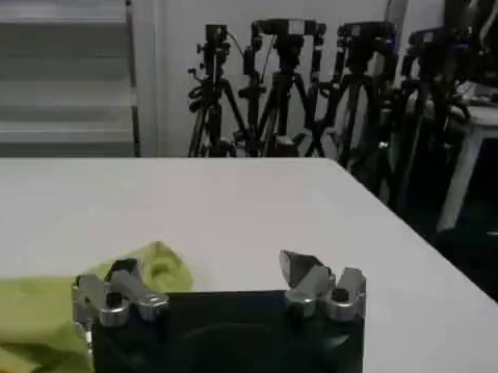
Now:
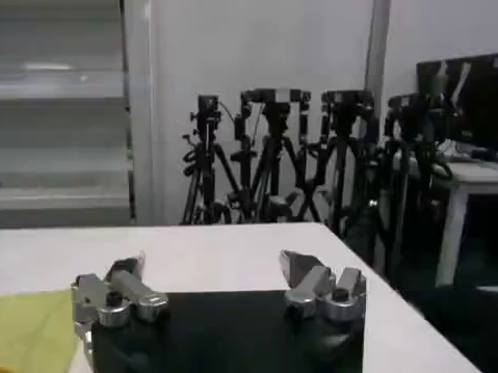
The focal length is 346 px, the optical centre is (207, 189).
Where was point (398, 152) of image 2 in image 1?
[414, 93]
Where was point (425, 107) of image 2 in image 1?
[450, 42]
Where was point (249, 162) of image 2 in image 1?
[257, 99]
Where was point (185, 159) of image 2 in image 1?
[191, 95]
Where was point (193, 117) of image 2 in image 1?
[200, 49]
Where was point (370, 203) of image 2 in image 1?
[380, 144]
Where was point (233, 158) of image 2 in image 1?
[241, 94]
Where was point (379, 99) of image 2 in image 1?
[400, 34]
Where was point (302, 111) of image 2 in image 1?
[315, 46]
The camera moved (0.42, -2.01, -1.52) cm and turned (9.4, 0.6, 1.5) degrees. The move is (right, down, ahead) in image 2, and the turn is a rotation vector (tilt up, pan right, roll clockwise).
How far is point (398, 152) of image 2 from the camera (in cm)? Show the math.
Match in image 1: (414, 93)
Lens distortion: small
Corrected for the turn = (414, 93) rotated by (-9.4, -0.6, -1.5) degrees = (401, 147)
Disparity in y = 147 - 152 = -5 px, too small to triangulate
Depth ≈ 138.9 cm
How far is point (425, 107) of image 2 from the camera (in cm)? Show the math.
Match in image 1: (450, 42)
Lens distortion: small
Corrected for the turn = (450, 42) rotated by (-9.4, -0.6, -1.5) degrees = (429, 100)
Disparity in y = 100 - 107 = -7 px, too small to triangulate
Depth ≈ 123.0 cm
